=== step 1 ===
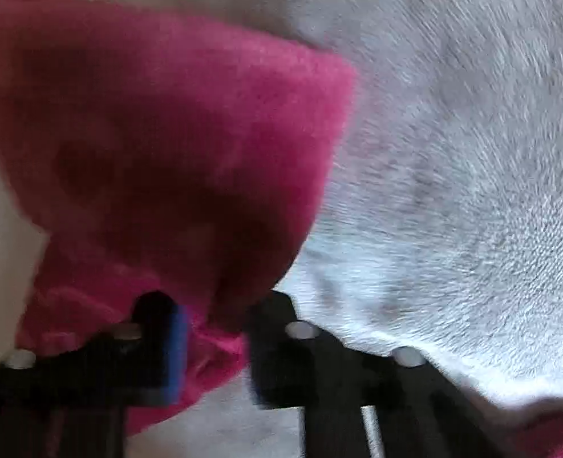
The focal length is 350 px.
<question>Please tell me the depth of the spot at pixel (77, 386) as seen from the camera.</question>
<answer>It's roughly 6.0 cm from the lens.</answer>
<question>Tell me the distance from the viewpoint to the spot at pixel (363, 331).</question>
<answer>Maybe 13.7 cm.</answer>
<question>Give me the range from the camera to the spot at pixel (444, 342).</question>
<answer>11.6 cm from the camera.</answer>
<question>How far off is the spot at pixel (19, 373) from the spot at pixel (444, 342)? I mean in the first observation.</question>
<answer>About 13.2 cm apart.</answer>
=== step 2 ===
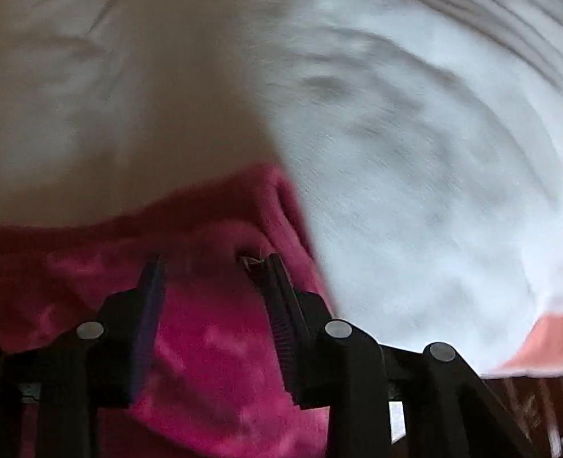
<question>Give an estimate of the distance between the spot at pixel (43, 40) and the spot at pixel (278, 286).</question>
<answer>approx 25.4 cm</answer>
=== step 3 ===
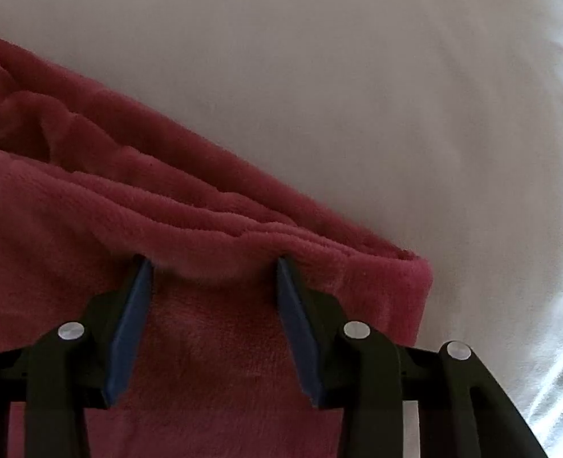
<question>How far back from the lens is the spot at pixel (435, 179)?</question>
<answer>The spot at pixel (435, 179) sits about 15.8 cm away.</answer>
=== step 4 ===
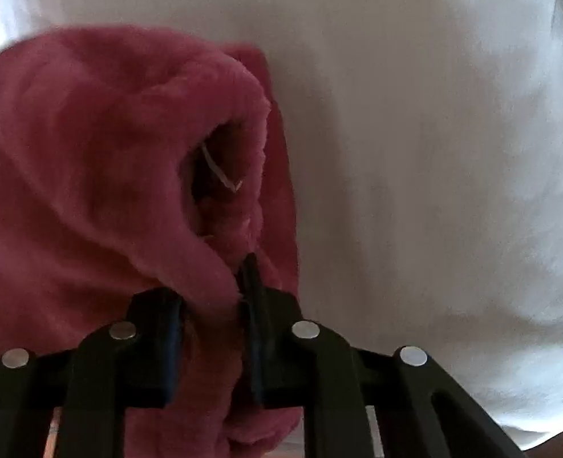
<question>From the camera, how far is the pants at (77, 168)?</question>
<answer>8.9 cm, roughly.</answer>
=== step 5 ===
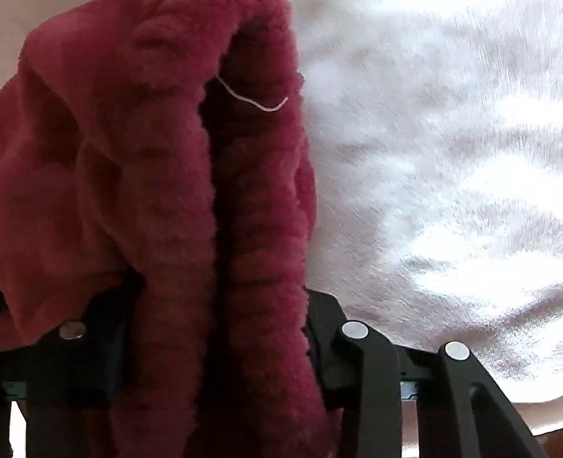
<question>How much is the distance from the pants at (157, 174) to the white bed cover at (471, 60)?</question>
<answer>I get 10.5 cm.</answer>
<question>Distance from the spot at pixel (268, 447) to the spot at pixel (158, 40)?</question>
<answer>Looks like 9.6 cm.</answer>
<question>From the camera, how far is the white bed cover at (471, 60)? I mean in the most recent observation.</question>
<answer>Close to 9.7 cm.</answer>
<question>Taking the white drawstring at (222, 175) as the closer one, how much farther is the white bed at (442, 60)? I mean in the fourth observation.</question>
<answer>I'd say 2.4 cm.</answer>
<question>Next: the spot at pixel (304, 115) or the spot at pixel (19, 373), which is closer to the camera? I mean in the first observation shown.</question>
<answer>The nearer one is the spot at pixel (19, 373).</answer>
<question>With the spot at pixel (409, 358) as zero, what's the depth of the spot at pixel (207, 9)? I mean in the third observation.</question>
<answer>By about 6.1 cm.</answer>
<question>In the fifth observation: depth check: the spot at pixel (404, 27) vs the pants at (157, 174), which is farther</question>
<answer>The spot at pixel (404, 27) is further away.</answer>
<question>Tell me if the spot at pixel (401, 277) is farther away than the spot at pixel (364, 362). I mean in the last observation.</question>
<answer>yes</answer>
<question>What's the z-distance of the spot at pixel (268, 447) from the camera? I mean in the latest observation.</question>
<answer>Estimated at 7.2 cm.</answer>
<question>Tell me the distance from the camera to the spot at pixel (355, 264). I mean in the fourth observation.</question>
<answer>Roughly 16.0 cm.</answer>
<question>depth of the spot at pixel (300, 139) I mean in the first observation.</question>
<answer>Roughly 10.1 cm from the viewpoint.</answer>
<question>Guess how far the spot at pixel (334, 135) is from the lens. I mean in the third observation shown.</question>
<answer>I'd say 15.1 cm.</answer>
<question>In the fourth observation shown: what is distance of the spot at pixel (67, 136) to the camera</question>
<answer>9.0 cm from the camera.</answer>
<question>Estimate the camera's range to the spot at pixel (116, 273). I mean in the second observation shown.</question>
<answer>Estimated at 13.0 cm.</answer>
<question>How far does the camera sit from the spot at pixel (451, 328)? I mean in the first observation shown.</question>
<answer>Depth: 11.2 cm.</answer>
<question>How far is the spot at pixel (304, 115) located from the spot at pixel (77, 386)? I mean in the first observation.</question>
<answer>Looks like 9.1 cm.</answer>
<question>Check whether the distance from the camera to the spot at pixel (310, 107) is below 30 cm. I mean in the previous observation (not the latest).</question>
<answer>yes</answer>
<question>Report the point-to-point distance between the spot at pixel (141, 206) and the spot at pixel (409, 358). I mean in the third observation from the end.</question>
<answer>About 9.9 cm apart.</answer>
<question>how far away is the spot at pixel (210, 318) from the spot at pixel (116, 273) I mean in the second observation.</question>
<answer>I'd say 4.2 cm.</answer>
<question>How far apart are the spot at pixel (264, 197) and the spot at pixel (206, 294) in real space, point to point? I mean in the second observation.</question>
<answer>Best guess: 4.4 cm.</answer>
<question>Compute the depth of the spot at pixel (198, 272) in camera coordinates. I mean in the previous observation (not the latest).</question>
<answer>It's roughly 9.1 cm from the lens.</answer>
